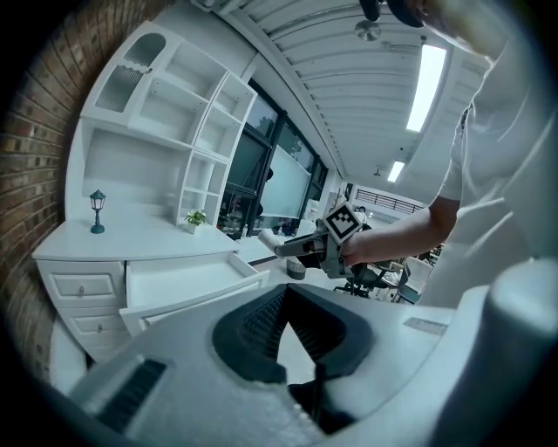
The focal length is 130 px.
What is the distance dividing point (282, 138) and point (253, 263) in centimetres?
222.2

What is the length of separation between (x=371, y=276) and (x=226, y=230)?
6.939 ft

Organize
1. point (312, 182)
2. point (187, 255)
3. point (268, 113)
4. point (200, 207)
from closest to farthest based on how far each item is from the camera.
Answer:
point (187, 255) < point (200, 207) < point (268, 113) < point (312, 182)

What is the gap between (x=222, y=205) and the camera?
5.487 ft

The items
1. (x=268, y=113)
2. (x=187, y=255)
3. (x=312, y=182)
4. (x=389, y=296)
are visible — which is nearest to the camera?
(x=187, y=255)

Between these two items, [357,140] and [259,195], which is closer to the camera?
[259,195]

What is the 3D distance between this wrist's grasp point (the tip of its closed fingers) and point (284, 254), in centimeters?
18.9

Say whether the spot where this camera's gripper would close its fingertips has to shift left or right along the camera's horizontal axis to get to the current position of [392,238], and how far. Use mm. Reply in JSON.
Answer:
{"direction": "right", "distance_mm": 227}

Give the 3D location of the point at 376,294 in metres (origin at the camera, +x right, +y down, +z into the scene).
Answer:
(1.709, 1.314, 1.901)

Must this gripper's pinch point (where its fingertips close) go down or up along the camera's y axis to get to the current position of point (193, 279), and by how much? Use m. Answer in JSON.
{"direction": "down", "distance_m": 0.223}

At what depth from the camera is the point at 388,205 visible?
4047 millimetres

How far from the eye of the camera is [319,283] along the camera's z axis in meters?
2.008

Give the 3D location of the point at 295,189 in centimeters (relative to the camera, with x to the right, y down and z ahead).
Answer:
(30.9, -74.5, 297.1)

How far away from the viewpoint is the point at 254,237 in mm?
2205

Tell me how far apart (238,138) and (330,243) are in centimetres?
102.5

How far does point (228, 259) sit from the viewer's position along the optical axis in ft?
2.576

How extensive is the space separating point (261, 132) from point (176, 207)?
1.673 meters

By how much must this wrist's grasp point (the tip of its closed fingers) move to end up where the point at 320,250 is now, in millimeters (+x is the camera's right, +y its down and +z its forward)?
(76, 8, 167)

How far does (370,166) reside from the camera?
3.316m

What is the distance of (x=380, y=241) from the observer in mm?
239

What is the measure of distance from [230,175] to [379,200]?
506.0cm

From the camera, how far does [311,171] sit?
3.327 meters

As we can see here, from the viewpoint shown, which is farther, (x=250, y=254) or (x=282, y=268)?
(x=282, y=268)

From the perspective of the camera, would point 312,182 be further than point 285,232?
Yes

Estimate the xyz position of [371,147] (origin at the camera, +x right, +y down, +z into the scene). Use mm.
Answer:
(2107, -1737, 2484)

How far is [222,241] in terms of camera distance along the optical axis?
2.549 ft

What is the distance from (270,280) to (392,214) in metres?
4.845
